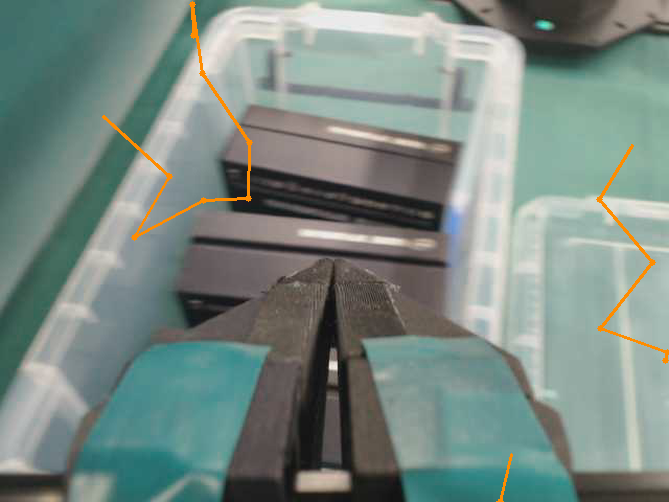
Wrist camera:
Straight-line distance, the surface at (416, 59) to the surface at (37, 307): 12.4 inches.
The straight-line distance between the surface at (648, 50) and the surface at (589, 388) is 15.1 inches.
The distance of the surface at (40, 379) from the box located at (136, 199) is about 3.8 inches.
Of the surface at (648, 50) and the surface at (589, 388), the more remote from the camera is the surface at (648, 50).
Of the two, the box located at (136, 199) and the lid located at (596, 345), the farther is the lid.
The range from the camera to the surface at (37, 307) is 18.8 inches.
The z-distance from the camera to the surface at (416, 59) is 15.9 inches.
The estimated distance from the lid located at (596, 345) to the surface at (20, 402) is 14.0 inches.
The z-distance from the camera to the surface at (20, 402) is 10.0 inches.
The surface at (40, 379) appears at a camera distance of 10.3 inches.
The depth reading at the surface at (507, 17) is 24.9 inches.
